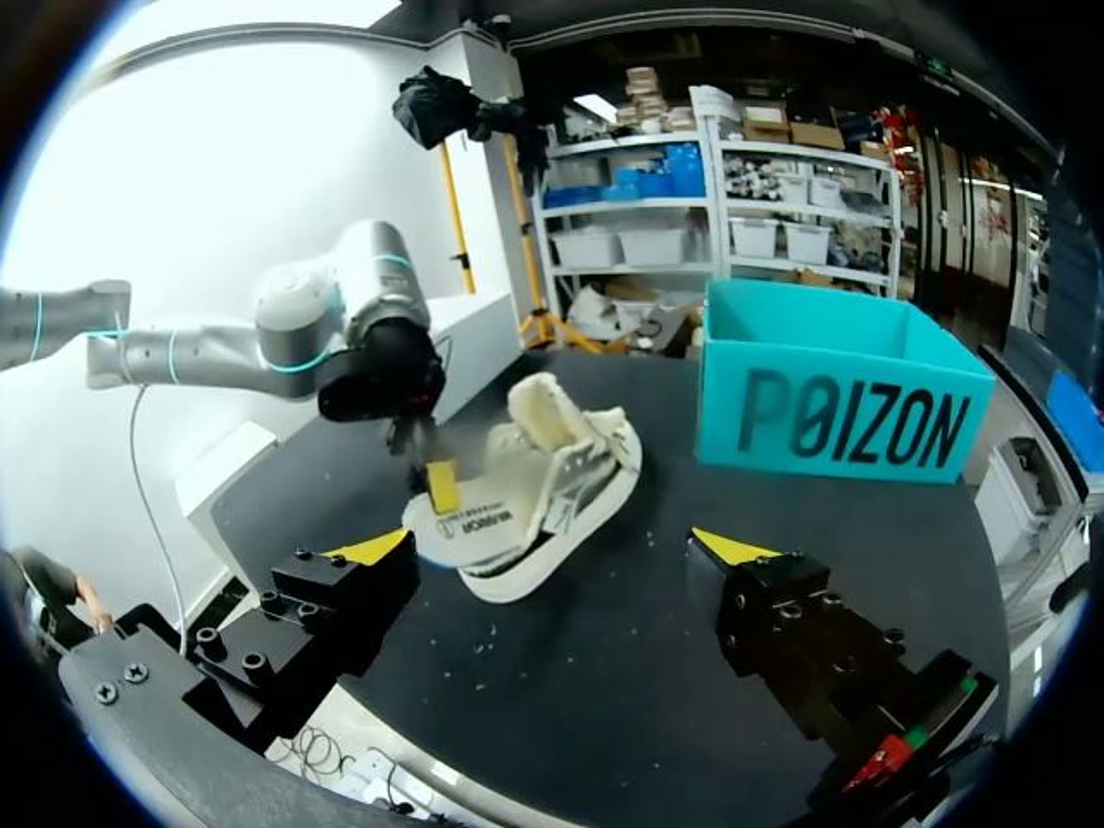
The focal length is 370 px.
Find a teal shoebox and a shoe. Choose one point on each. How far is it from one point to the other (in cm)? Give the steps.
Teal shoebox: pixel (825, 380), depth ≈ 28.9 cm
Shoe: pixel (561, 464), depth ≈ 31.6 cm
Gap in the image plane ≈ 27.4 cm
Depth gap = 31.6 − 28.9 = 2.7 cm
Straight-line distance = √(gap in the image plane² + depth gap²) = √(27.4² + 2.7²) = 27.5 cm
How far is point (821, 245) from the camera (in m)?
1.53
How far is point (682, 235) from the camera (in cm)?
195.3
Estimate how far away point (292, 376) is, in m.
0.30
